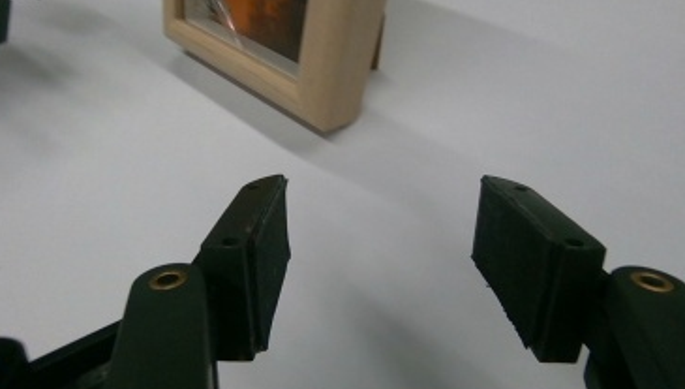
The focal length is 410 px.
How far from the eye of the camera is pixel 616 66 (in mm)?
198

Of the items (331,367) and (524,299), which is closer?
(524,299)

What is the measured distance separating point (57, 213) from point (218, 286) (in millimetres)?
159

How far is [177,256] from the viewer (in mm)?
163

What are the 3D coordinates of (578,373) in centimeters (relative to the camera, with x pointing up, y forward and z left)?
(-5.4, 12.2, -7.1)

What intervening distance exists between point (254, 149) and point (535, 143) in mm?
126

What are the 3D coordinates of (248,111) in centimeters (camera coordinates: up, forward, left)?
(4.1, 20.4, 4.7)

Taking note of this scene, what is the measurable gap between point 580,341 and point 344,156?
0.399 feet

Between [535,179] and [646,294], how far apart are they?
0.352 ft

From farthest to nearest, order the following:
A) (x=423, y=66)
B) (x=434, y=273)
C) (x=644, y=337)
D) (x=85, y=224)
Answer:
(x=423, y=66) → (x=85, y=224) → (x=434, y=273) → (x=644, y=337)

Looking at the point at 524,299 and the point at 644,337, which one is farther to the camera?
the point at 524,299

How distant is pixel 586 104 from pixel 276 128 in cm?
14.5

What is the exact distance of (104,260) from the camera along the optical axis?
0.165 m

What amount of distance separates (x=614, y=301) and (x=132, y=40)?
0.899 ft

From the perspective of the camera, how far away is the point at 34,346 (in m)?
0.148

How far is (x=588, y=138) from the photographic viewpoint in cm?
17.5

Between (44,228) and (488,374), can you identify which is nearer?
(488,374)

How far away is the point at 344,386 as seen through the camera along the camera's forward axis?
13.0 cm

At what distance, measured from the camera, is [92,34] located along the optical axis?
10.00 inches

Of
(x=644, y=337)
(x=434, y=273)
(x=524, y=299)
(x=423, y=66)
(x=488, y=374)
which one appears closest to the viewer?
(x=644, y=337)

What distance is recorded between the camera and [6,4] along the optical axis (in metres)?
0.178

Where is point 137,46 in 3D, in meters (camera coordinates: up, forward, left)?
(0.089, 0.244, 0.123)

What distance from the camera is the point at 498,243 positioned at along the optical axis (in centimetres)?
9.3
